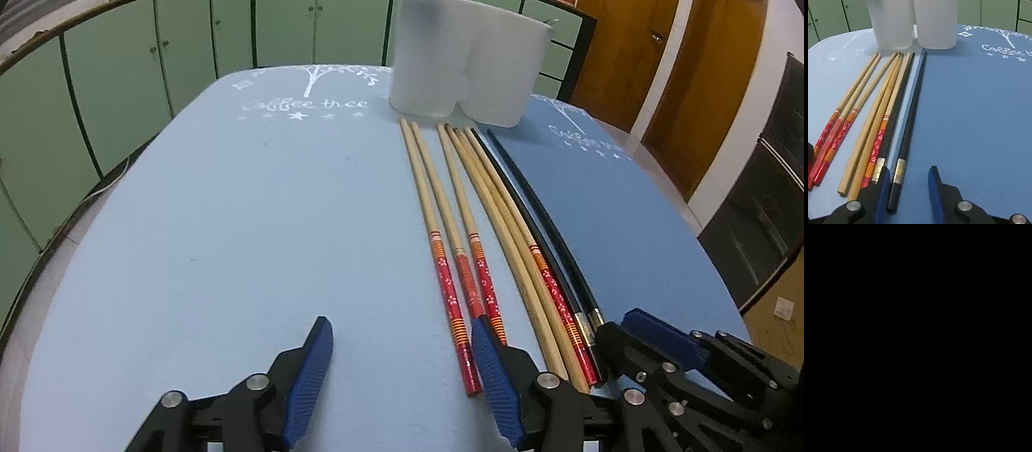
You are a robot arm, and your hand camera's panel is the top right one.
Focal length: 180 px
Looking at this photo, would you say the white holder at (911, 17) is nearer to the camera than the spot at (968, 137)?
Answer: no
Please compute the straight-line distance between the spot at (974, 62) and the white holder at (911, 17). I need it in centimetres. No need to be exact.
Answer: 12
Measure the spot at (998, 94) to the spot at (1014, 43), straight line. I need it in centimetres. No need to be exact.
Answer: 19
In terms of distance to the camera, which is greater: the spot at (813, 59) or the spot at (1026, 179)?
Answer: spot at (813, 59)
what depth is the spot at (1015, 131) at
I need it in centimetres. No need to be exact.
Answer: 15
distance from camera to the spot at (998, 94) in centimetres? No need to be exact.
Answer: 19
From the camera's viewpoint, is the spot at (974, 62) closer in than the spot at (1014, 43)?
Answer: yes
